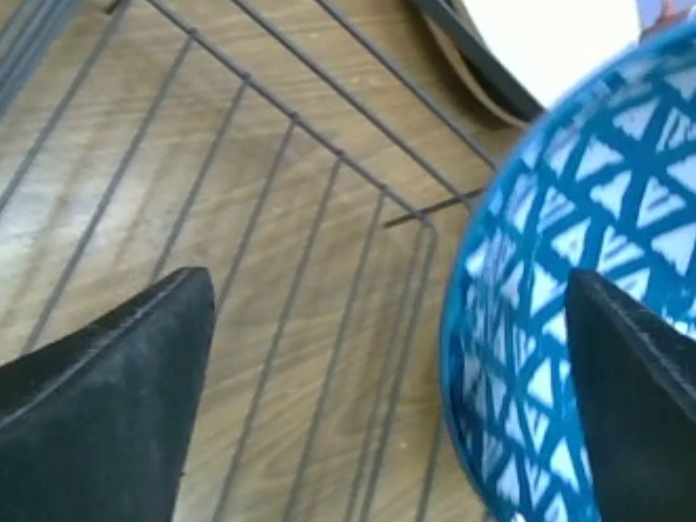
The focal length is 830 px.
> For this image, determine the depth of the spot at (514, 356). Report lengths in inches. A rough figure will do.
Around 6 inches.
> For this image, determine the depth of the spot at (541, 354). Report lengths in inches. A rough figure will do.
Around 7 inches.
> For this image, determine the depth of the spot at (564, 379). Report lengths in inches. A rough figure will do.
Around 7 inches.
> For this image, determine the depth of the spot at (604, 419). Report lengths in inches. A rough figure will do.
Around 5 inches.
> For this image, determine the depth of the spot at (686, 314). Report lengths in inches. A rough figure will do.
Around 7 inches.
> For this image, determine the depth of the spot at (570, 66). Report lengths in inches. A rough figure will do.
Around 20 inches.
